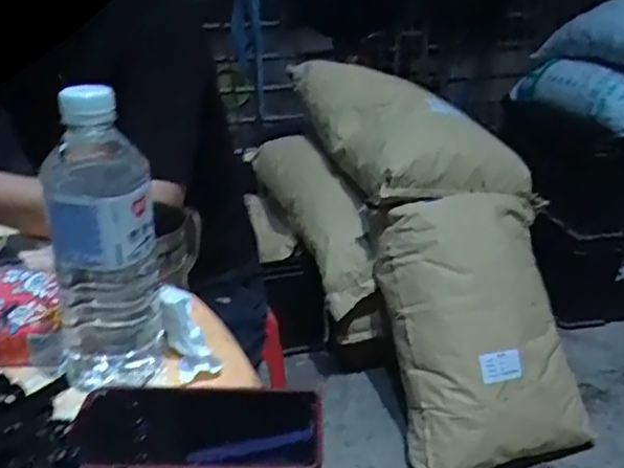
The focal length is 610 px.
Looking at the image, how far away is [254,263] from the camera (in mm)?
1090

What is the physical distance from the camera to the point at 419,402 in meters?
1.415

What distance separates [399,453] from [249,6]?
1882 mm

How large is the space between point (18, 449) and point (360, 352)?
1.388 meters

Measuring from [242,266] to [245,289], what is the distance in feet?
0.132

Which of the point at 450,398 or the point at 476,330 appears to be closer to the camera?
the point at 450,398

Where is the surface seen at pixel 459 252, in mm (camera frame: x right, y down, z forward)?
(355, 45, 1470)

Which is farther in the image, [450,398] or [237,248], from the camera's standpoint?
[450,398]

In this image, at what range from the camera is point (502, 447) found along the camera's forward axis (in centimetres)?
138.1

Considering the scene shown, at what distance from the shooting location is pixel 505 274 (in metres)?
1.496

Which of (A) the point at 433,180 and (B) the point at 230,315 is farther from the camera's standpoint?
(A) the point at 433,180

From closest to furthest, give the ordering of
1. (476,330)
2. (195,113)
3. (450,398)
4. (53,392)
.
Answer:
(53,392) → (195,113) → (450,398) → (476,330)

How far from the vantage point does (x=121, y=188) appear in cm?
39.1

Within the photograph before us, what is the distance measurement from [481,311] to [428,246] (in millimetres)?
298

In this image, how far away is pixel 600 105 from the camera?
1.845 metres

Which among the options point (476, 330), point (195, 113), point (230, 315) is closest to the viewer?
point (195, 113)

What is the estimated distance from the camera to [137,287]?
444 mm

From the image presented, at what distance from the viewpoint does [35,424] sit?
0.400m

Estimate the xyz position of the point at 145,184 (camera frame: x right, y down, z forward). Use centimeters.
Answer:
(-11.1, -3.3, 40.7)

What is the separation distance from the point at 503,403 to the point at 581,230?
0.756 meters

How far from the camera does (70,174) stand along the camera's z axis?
1.238 ft

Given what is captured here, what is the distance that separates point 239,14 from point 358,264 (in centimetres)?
139.3

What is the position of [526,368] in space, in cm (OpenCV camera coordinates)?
(46.9, 29.3, 133.5)
